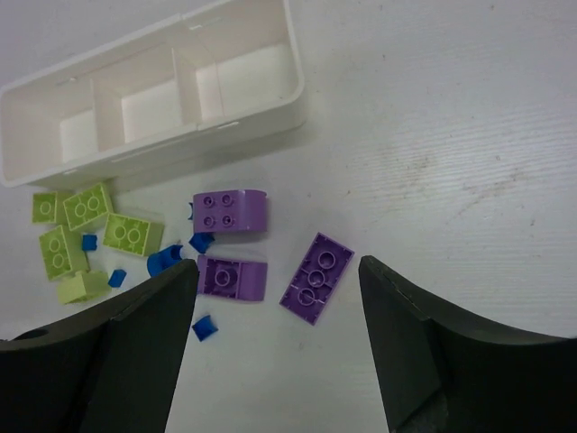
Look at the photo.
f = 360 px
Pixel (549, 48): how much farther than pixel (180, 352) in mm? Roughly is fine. 133 millimeters
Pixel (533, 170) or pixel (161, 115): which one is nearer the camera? Pixel (533, 170)
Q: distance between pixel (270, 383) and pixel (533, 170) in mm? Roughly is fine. 261 millimeters
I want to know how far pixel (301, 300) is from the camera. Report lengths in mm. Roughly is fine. 274 millimeters
